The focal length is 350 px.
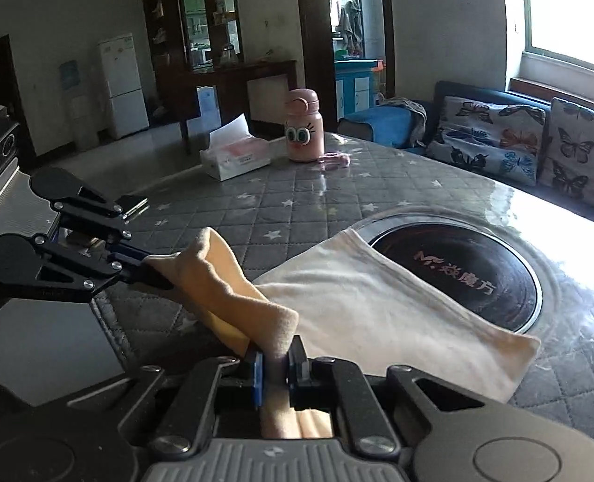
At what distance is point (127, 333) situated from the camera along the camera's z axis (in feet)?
1.14

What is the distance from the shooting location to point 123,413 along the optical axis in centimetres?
6.0

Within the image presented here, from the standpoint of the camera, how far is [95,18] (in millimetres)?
3655

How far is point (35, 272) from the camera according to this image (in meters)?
0.19

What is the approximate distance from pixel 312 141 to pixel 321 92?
2454 mm

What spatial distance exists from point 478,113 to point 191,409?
2.02 meters

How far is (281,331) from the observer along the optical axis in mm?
129

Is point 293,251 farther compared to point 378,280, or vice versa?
point 293,251

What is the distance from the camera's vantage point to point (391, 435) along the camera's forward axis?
58 mm

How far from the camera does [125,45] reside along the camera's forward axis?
3853 millimetres

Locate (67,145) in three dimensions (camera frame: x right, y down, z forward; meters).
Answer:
(-3.326, -1.460, 4.165)

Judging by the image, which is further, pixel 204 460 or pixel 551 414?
pixel 551 414

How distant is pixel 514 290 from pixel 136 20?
5.70 metres

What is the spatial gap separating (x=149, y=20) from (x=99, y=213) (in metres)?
5.49

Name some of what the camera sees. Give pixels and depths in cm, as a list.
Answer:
- round dark inset [461, 273]: 40.5 cm
- tissue box [234, 156]: 68.0 cm
- garment [391, 310]: 35.8 cm

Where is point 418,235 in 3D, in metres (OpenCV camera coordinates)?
(0.176, -0.009, 0.481)

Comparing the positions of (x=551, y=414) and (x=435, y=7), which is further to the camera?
(x=435, y=7)

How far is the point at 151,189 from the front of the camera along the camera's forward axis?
69.7cm
